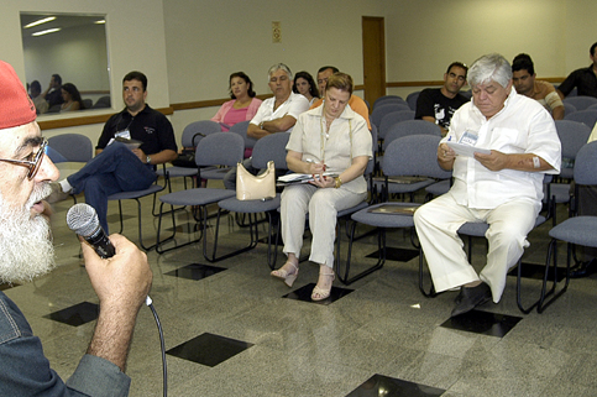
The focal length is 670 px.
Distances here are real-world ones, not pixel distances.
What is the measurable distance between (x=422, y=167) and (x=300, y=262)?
3.57 feet

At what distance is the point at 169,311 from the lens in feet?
12.9

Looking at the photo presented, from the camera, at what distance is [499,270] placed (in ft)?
11.7

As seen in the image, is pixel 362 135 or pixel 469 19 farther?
pixel 469 19

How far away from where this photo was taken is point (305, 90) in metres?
7.73

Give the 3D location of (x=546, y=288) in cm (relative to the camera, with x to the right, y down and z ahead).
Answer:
(148, 54, 405)

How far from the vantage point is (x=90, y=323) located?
3736 mm

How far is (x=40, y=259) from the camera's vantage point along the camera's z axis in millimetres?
1244

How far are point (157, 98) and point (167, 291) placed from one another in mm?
5068

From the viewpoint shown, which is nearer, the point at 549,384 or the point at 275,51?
the point at 549,384

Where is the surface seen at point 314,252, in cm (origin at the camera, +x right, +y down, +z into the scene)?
(10, 33, 412)

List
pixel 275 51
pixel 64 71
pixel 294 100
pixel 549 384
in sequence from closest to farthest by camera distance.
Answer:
pixel 549 384, pixel 294 100, pixel 64 71, pixel 275 51

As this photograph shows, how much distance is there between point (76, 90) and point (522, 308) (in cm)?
605

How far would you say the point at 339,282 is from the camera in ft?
14.3

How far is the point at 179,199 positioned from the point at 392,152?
1.59 metres

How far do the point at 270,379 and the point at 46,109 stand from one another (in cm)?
574

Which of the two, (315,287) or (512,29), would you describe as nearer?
(315,287)

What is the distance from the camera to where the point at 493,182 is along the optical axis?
3821mm

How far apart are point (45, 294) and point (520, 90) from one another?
15.0 feet

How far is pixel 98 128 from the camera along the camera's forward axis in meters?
8.11

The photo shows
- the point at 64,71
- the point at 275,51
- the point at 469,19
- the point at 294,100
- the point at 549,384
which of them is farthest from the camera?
the point at 469,19

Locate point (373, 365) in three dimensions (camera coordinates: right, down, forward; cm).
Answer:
(34, 76, 307)

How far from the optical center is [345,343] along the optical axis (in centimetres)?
334
